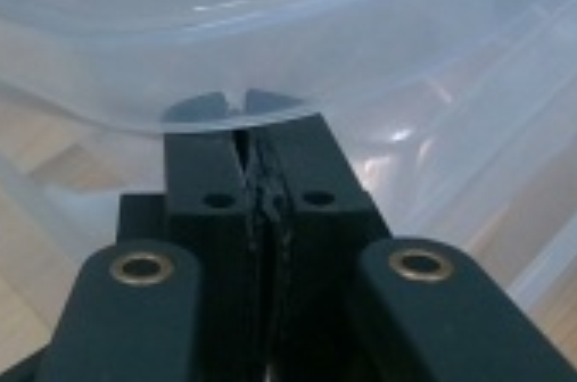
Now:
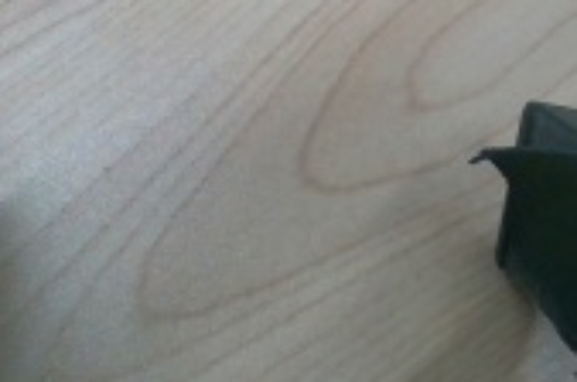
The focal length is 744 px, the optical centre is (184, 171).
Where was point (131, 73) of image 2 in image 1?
out of view
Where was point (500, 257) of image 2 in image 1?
out of view
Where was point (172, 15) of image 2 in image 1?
out of view
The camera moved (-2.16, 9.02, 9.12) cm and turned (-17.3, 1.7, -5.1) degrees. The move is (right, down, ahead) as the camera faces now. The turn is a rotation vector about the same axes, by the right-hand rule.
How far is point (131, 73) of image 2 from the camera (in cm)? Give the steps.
In image 1: out of view, so can't triangulate
Estimated depth: about 11.9 cm
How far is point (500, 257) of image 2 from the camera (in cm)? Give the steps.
In image 1: out of view, so can't triangulate
Estimated depth: about 10.7 cm
